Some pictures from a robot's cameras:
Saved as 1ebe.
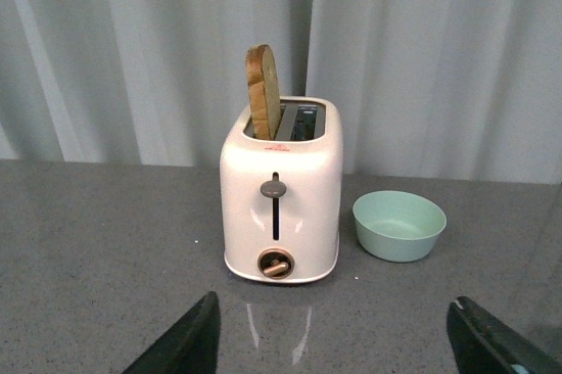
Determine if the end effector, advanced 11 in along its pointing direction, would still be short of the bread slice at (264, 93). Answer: Yes.
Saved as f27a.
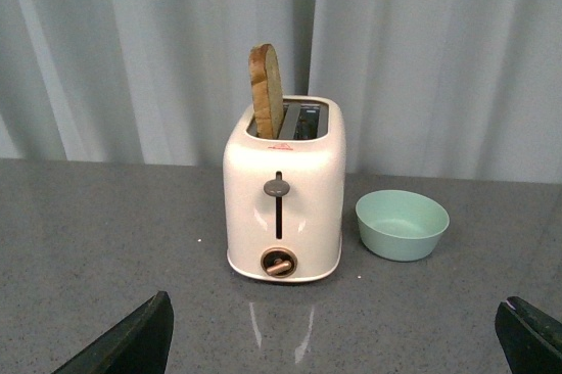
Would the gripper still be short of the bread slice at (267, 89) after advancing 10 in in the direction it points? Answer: Yes.
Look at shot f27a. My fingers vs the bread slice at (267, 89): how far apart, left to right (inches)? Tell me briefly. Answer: 1.5 in to the left or so.
